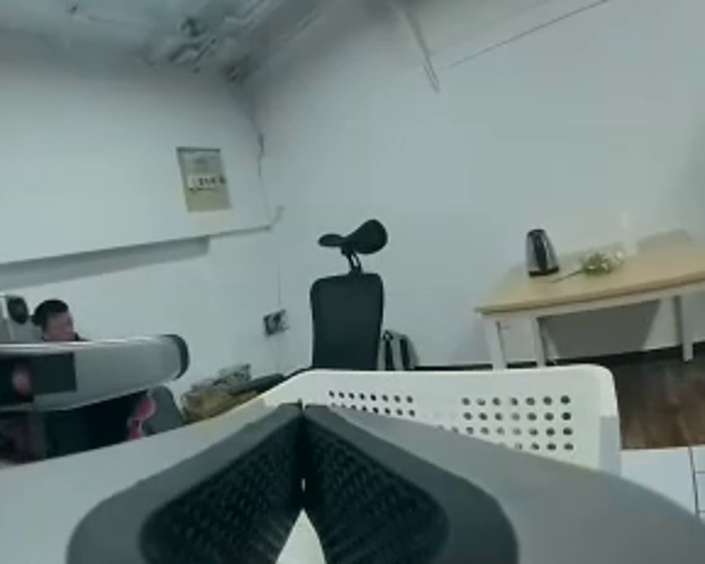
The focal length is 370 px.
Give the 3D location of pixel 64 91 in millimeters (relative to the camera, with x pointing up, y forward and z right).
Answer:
(1356, 1978, -2088)

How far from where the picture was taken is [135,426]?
0.637ft

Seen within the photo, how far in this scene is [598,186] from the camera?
201.2 centimetres

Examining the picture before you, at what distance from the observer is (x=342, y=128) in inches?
113.17

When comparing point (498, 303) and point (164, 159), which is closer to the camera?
point (498, 303)

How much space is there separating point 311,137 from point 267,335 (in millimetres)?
1880

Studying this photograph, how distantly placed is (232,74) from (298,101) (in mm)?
889

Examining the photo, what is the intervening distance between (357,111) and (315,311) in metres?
1.838

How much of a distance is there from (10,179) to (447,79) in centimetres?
305.1

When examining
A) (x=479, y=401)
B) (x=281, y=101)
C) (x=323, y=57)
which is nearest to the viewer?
(x=479, y=401)

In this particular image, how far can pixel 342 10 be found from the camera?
8.498 ft

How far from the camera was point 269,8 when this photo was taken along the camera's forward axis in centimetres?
245.3

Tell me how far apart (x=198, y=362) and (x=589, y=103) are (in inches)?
130.60

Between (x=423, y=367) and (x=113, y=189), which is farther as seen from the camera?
(x=423, y=367)

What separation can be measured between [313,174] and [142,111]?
5.137ft

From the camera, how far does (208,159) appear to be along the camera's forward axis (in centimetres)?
300.5

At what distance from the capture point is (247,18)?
2436 mm

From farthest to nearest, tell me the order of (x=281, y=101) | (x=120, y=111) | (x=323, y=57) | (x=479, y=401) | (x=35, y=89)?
(x=281, y=101), (x=323, y=57), (x=120, y=111), (x=35, y=89), (x=479, y=401)

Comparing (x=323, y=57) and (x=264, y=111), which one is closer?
(x=323, y=57)

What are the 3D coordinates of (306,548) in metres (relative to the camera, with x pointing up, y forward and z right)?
(-0.326, 0.406, -0.048)

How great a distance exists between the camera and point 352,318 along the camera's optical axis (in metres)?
1.459

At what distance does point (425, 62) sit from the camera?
2341mm

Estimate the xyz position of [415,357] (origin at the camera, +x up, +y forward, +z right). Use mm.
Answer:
(-604, 2953, 507)
